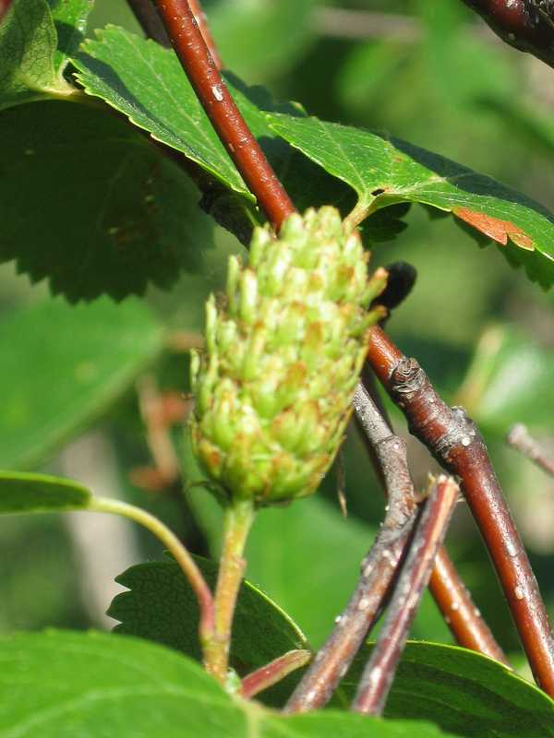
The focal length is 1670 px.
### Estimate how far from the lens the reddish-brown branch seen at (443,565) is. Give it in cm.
14.1 cm

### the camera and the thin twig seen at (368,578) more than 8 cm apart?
yep

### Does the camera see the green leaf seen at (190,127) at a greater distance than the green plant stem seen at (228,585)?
yep

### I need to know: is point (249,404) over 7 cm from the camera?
yep

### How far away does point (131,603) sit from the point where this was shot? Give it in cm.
12.9 cm

